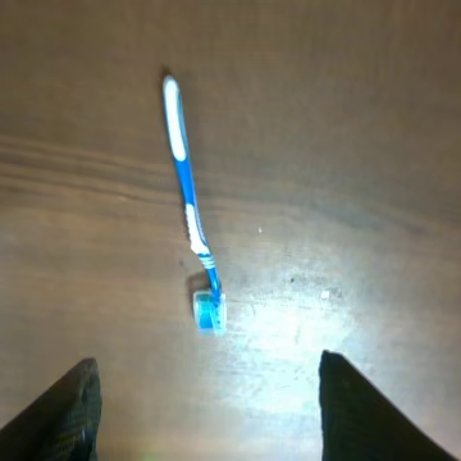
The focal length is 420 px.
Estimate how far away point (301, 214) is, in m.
0.30
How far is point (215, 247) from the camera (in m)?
0.30
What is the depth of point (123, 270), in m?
0.31
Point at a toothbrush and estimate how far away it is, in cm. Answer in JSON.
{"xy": [208, 299], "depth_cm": 31.5}
